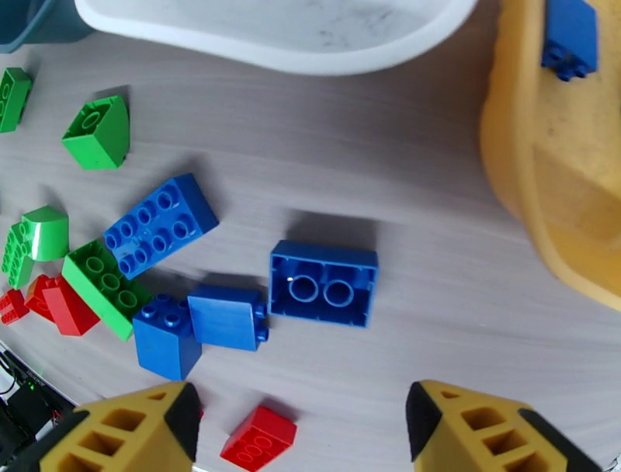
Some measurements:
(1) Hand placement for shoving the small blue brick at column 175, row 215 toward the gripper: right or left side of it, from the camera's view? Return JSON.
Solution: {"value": "left"}
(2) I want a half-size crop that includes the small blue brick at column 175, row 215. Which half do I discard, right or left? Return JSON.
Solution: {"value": "right"}
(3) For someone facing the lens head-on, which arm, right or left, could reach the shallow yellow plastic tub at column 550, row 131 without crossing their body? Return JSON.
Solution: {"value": "left"}
